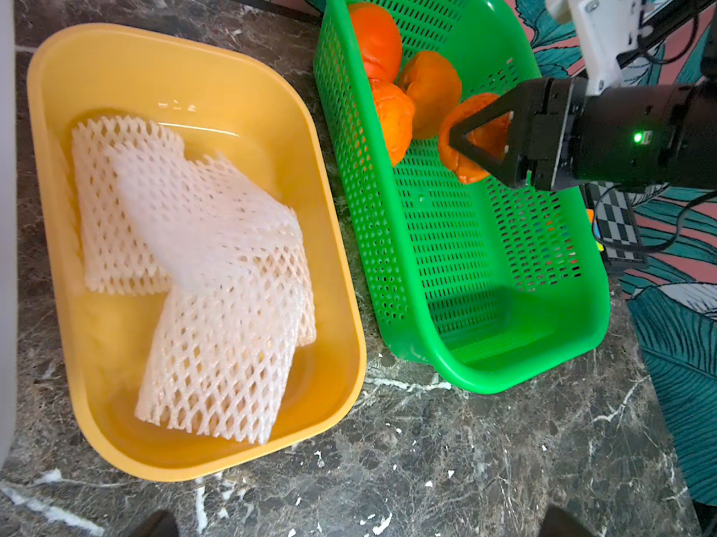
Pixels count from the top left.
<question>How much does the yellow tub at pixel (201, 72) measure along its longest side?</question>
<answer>A ruler laid along the yellow tub at pixel (201, 72) would read about 24.6 cm.</answer>
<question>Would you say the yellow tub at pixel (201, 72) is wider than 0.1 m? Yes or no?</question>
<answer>yes</answer>
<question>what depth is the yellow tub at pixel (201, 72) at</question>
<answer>Measured from the camera, the yellow tub at pixel (201, 72) is 25.3 cm away.</answer>
